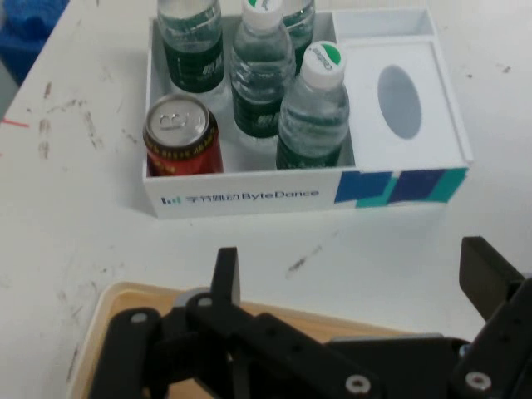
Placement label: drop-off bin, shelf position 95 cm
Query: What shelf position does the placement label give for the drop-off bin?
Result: 95 cm
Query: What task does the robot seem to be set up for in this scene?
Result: It seems to be moving drinks between a box and a tan tray.
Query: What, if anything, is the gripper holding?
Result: Nothing
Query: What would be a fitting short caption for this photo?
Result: Robot gripper facing a box of drinks
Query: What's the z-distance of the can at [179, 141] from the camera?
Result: 16.3 inches
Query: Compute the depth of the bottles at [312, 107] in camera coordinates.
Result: 15.4 inches
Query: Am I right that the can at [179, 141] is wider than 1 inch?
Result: yes
